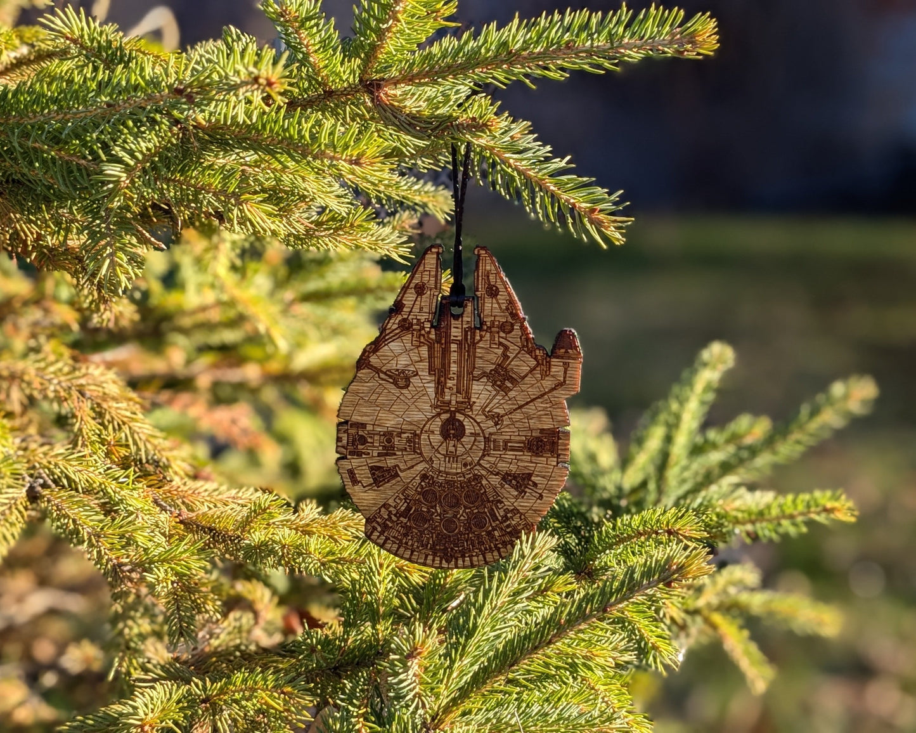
Need to know the nearer one: the laser-engraved wood ornament near <455, 421> or the spruce branch near <559, 47>.
=> spruce branch
Estimate depth: the black cord hanger. (Unit: centimetres) Digits only.
=> 33.5
For this image, is the camera closer to the surface at <15, 106> or not, when compared with the surface at <79, 385>? Write 1 for yes and 0 for no.
=> 1
For this image, determine the depth of the surface at <517, 376>. (Unit: centimetres) Digits only.
=> 33.0
